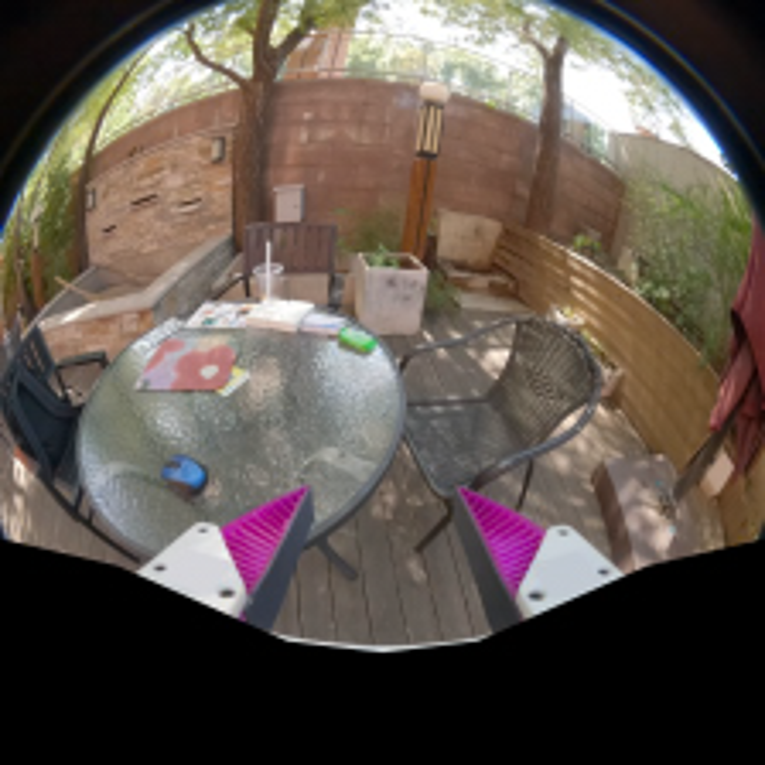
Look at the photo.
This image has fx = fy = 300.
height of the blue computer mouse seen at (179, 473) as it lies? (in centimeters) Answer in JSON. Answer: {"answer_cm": 3.3}
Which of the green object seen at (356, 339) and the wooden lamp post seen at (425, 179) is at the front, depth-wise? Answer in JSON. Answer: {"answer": "green object"}
